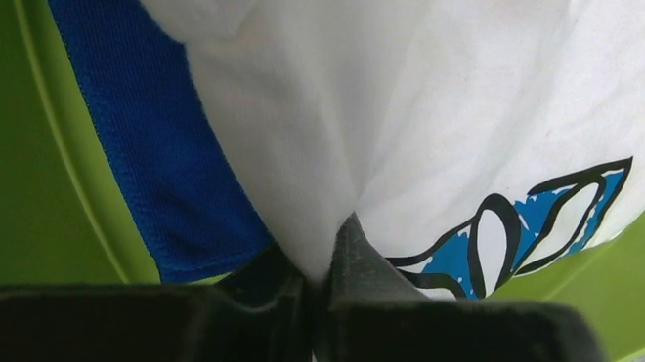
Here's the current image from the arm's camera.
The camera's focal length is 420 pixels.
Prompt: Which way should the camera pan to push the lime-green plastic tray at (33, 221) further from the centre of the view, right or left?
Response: Right

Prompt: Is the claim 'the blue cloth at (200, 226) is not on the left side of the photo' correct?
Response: No

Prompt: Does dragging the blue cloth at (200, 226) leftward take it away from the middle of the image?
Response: Yes

